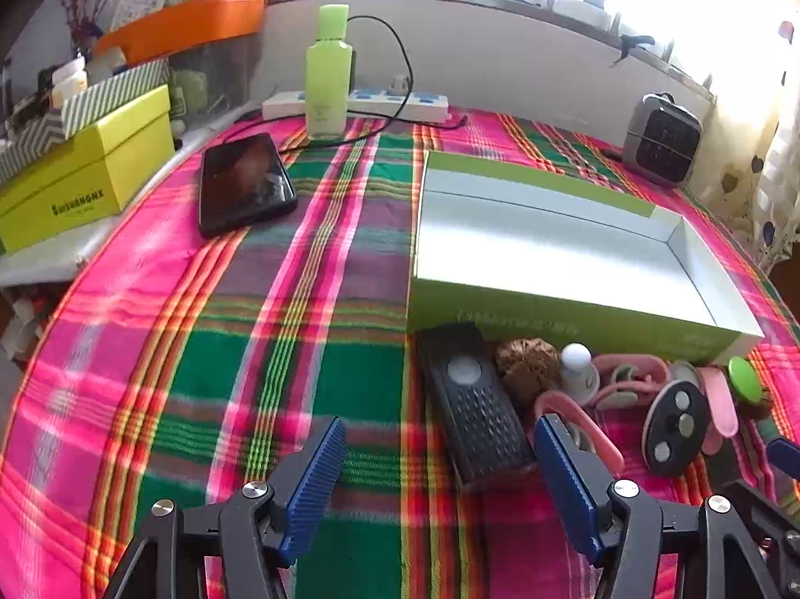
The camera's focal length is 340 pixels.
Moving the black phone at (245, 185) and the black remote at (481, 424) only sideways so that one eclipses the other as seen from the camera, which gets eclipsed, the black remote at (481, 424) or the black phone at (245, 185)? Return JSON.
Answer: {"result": "the black phone"}
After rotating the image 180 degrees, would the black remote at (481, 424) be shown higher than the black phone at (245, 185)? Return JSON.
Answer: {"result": "yes"}
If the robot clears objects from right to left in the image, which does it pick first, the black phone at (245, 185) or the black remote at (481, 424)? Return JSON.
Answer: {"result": "the black remote"}
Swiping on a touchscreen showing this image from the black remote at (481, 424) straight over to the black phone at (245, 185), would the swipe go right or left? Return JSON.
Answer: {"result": "left"}
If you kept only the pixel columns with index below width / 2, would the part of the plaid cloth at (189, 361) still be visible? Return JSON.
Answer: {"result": "yes"}
